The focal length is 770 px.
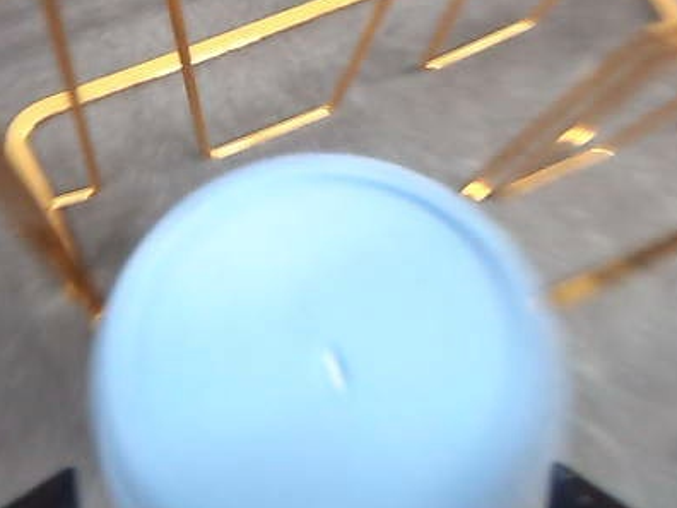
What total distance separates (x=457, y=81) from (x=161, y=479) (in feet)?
0.598

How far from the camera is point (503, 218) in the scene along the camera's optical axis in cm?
26.4

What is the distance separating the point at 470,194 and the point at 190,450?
15.2 centimetres

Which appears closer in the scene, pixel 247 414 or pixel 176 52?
pixel 247 414

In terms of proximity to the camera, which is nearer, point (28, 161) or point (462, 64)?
point (28, 161)

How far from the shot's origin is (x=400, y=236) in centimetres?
15.8

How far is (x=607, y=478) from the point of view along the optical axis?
0.247 meters

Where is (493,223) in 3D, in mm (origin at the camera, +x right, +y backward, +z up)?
(52, -263, 10)

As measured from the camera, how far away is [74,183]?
0.799 feet

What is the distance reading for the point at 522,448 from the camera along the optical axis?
15.4 centimetres

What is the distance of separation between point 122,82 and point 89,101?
0.040 ft

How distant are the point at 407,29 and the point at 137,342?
0.561ft

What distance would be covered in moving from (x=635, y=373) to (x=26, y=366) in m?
0.193

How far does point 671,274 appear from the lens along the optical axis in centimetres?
26.9

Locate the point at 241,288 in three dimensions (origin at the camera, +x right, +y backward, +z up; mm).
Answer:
(-19, -152, -7)

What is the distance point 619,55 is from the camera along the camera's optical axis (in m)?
0.286

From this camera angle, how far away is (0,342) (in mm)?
229

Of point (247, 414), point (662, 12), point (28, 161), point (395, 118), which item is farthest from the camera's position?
point (662, 12)

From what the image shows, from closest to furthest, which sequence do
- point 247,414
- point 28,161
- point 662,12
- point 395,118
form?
point 247,414
point 28,161
point 395,118
point 662,12

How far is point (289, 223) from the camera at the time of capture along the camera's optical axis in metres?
0.156

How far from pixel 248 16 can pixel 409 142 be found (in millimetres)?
69

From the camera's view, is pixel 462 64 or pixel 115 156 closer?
pixel 115 156

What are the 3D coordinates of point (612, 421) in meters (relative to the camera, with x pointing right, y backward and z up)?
(0.089, -0.252, -0.054)
